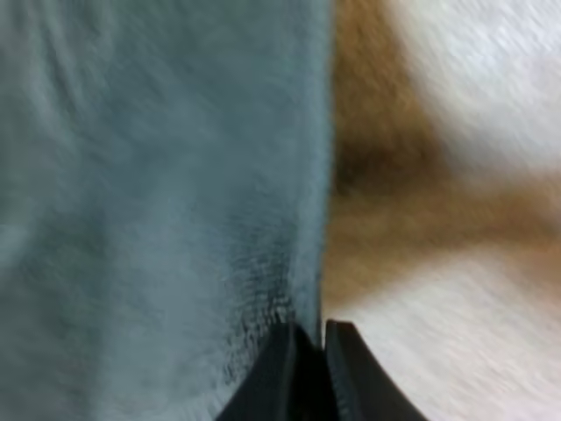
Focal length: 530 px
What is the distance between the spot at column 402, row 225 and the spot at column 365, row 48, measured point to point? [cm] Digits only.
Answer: 7.2
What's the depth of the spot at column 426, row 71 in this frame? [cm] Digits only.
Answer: 18.1
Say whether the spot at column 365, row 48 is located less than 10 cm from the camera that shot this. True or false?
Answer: False.
